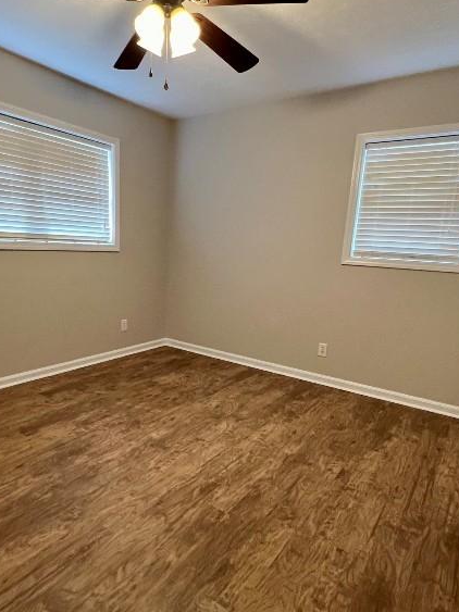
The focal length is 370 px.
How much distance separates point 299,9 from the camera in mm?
2235

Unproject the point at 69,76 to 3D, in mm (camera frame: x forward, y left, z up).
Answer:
(3249, 1369, 1932)

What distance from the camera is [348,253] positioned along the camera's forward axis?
3.45m

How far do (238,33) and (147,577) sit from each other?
9.98 feet

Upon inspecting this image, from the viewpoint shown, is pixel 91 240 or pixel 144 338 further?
pixel 144 338

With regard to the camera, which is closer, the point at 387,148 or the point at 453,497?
the point at 453,497

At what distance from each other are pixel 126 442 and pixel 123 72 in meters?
2.86

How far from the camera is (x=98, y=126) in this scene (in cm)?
358

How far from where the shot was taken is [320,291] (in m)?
3.60

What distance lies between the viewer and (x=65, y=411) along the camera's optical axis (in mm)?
2708

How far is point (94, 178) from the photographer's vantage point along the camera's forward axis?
367 centimetres

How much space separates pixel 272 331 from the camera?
12.8ft

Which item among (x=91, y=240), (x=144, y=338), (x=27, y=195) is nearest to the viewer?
(x=27, y=195)

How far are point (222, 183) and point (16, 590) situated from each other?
3724 mm

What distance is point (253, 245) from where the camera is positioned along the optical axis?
12.9 feet

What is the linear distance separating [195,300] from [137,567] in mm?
3193

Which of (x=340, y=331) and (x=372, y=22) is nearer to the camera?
(x=372, y=22)

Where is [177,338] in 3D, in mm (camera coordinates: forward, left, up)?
(4601, 655, -421)

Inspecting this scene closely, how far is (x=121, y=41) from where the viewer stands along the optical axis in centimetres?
264

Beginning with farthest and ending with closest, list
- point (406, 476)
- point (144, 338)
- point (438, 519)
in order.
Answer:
point (144, 338)
point (406, 476)
point (438, 519)

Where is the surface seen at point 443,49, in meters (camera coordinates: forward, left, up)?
(2.64, -1.39, 1.67)

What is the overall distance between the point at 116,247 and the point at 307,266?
1.96m

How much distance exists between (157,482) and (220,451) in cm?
49
